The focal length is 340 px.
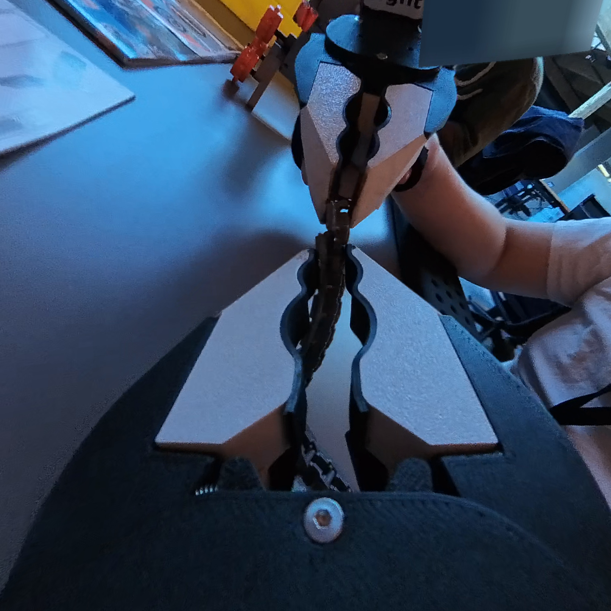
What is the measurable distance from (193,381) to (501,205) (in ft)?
18.118

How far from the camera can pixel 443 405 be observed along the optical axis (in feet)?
0.230

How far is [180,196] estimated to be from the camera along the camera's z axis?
8.24 inches

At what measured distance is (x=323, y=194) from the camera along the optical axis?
14.5cm

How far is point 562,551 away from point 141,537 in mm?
61

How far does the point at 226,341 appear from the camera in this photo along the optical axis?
0.297 ft

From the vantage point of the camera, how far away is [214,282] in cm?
19.1

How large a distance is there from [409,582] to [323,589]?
0.036ft

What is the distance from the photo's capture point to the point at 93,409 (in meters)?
0.129

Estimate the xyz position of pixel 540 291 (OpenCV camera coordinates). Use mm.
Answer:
(284, -20, 388)

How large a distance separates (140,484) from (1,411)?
3.20 inches

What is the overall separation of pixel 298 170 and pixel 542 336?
343 mm

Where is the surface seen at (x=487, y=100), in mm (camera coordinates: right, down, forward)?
(530, -603, 905)

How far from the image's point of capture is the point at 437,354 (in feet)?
0.268

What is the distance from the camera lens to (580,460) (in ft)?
0.195

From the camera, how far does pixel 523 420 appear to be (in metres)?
0.066

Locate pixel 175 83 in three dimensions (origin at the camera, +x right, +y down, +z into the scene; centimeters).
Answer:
(-10.4, -18.2, 27.4)
